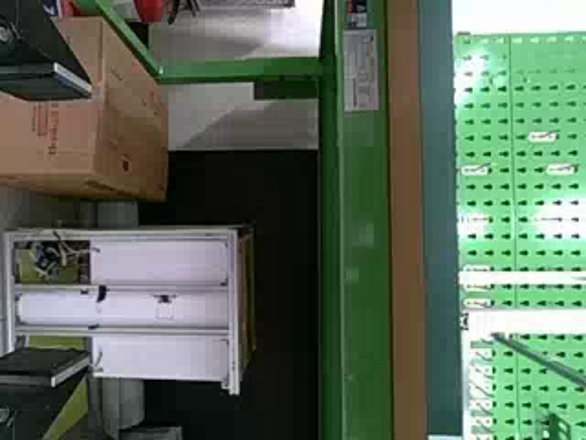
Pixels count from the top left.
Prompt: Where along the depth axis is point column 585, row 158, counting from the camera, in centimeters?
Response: Roughly 122.7 cm

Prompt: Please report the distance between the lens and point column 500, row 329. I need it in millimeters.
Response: Roughly 384 mm

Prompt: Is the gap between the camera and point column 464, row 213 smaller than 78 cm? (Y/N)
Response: N

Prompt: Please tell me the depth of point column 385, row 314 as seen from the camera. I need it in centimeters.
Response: Roughly 47.7 cm

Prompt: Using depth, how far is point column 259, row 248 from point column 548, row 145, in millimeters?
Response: Roughly 930 mm

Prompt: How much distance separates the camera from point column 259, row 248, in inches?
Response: Roughly 49.3 in

